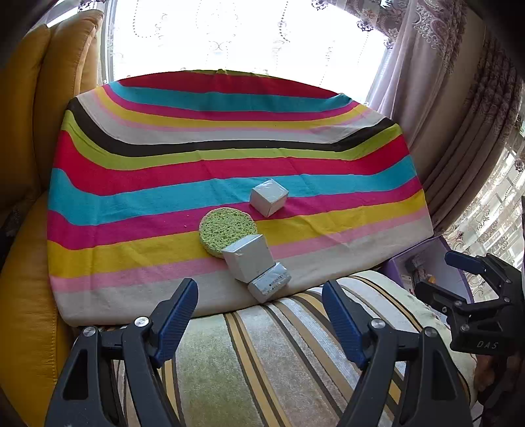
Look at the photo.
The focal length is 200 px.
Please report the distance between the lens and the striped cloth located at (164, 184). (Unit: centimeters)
31.8 cm.
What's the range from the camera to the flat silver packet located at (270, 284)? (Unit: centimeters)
21.6 cm.
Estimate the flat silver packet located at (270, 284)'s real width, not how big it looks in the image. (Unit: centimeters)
2.7 cm.
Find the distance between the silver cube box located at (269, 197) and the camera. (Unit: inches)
11.5 in.
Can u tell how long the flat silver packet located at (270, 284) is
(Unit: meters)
0.049 m.
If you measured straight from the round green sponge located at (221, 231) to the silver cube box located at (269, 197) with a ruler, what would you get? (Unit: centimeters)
8.6 cm.
